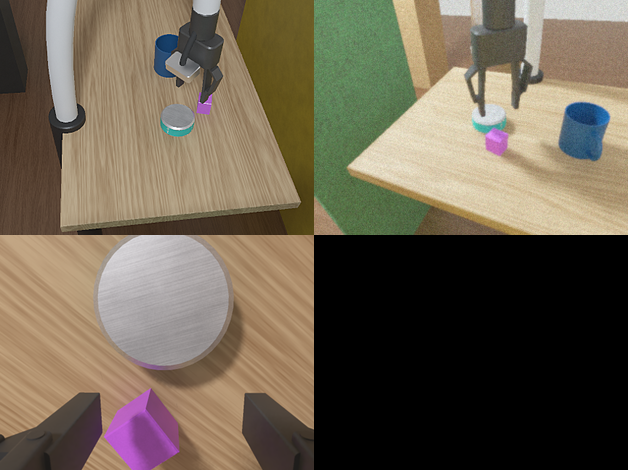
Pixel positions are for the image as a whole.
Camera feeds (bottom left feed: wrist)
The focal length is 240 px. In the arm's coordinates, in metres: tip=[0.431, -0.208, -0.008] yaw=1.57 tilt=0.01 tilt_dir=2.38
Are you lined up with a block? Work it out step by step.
Block: pixel (144, 433)
Going straight down, the gripper lands at: (172, 371)
Offset right in the image ~ -0.017 m
Offset up in the image ~ -0.029 m
Image right, in the arm's axes = (cos(yaw), sin(yaw)) = (cos(1.57), sin(1.57)) = (0.001, 1.000)
Image up, in the arm's axes = (-sin(yaw), cos(yaw)) = (-1.000, 0.001)
Move = offset right * image right + offset up * image up = -0.017 * (0.001, 1.000) + (-0.029) * (-1.000, 0.001) = (0.029, -0.017) m
Target = tip + move = (0.431, -0.208) + (0.029, -0.017) = (0.460, -0.225) m
Length of the move = sqrt(0.029**2 + (-0.017)**2) = 0.034 m
Lined up (within 0.02 m)? 0.034 >= 0.02, so no
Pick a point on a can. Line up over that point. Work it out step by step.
Can: pixel (163, 297)
Going straight down, the gripper lands at: (172, 371)
Offset right in the image ~ -0.005 m
Offset up in the image ~ 0.054 m
Image right, in the arm's axes = (cos(yaw), sin(yaw)) = (cos(1.57), sin(1.57)) = (0.001, 1.000)
Image up, in the arm's axes = (-sin(yaw), cos(yaw)) = (-1.000, 0.001)
Move = offset right * image right + offset up * image up = -0.005 * (0.001, 1.000) + 0.054 * (-1.000, 0.001) = (-0.054, -0.005) m
Target = tip + move = (0.431, -0.208) + (-0.054, -0.005) = (0.377, -0.213) m
Length of the move = sqrt((-0.054)**2 + (-0.005)**2) = 0.054 m
Lined up to begin with (within 0.02 m)? 0.054 >= 0.02, so no
